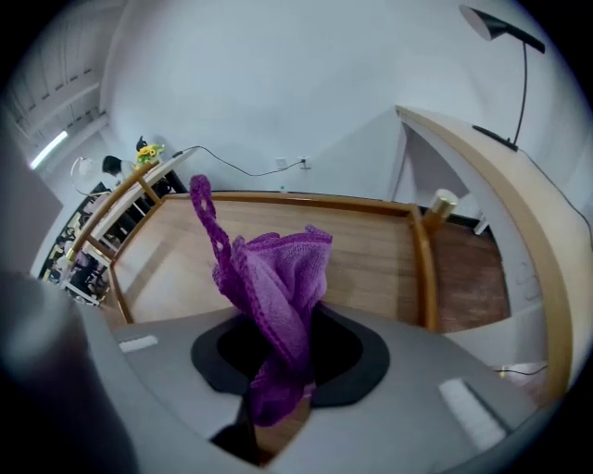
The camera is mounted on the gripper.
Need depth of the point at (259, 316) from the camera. 6.8 cm
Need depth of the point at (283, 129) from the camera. 77.9 cm
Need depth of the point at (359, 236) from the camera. 14.6 cm
